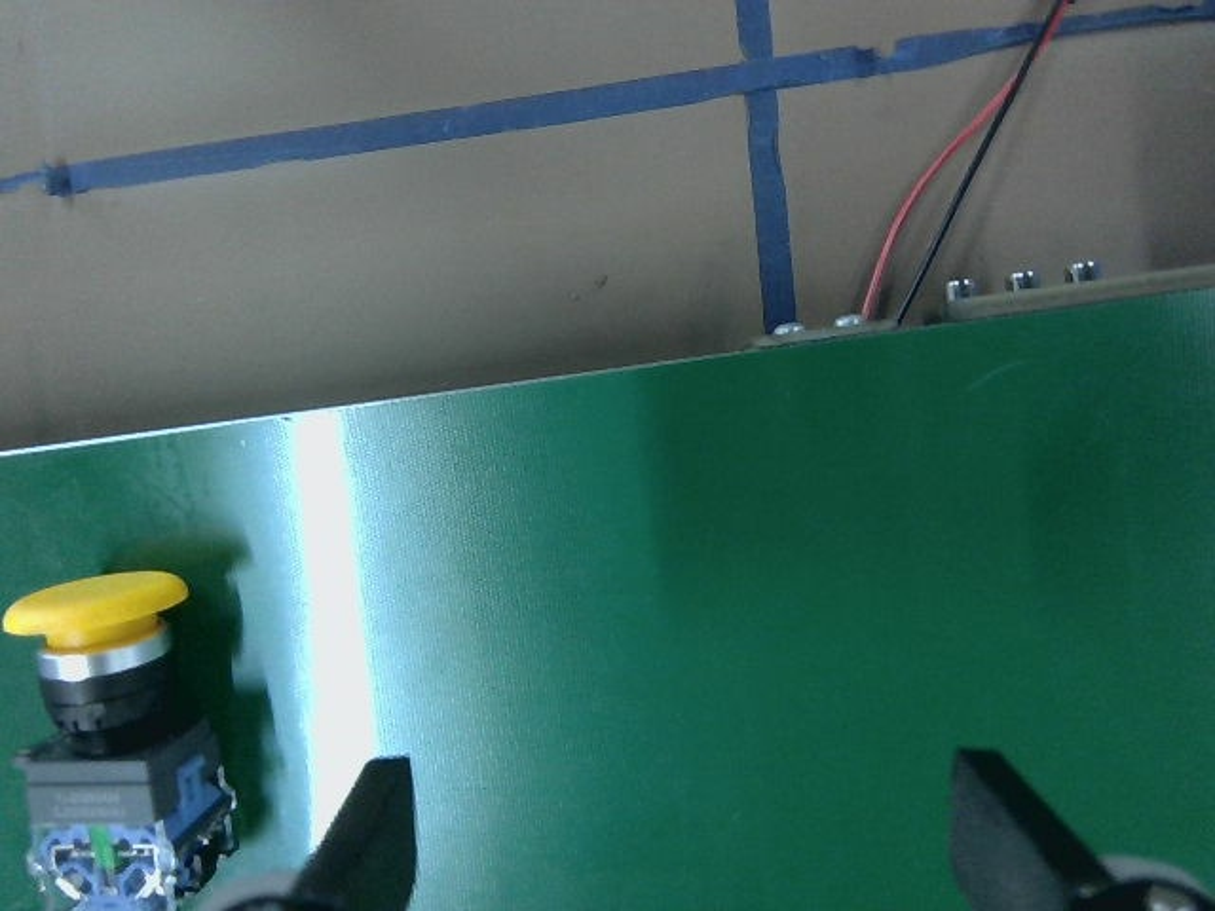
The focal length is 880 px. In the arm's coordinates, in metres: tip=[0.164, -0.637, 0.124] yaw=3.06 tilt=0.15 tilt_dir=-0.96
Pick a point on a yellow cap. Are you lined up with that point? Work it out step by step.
Yellow cap: pixel (103, 612)
Spot straight below the gripper: (684, 688)
Gap right in the image ≈ -0.141 m
Gap up in the image ≈ 0.023 m
Image right, in the arm's axes = (cos(yaw), sin(yaw)) = (cos(3.06), sin(3.06)) = (-0.997, 0.082)
Image up, in the arm's axes = (-sin(yaw), cos(yaw)) = (-0.082, -0.997)
Move = gap right × image right + gap up × image up = -0.141 × (-0.997, 0.082) + 0.023 × (-0.082, -0.997) = (0.139, -0.034) m
Target = tip + move = (0.164, -0.637) + (0.139, -0.034) = (0.303, -0.671) m
Distance to move = √(0.139² + (-0.034)²) = 0.143 m
Lined up (within 0.02 m)? 0.143 ≥ 0.02, so no
